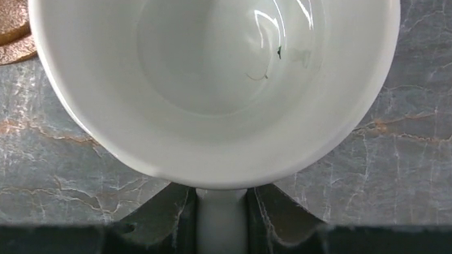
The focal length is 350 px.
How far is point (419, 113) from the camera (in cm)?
20.6
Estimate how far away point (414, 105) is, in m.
0.205
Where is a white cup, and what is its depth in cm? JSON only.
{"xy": [215, 29], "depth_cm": 12.7}
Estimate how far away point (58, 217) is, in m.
0.204
